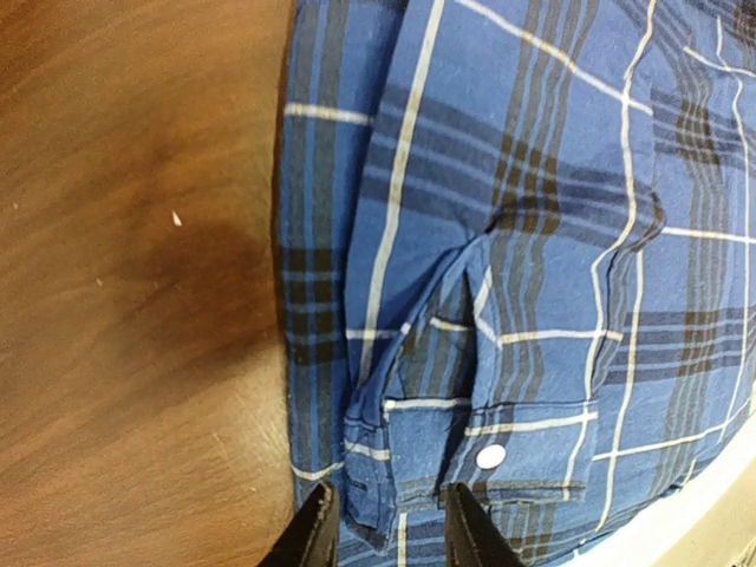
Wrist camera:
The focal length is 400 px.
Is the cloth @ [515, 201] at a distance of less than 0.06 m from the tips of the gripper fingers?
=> No.
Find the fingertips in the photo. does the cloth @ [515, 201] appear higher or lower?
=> Higher.
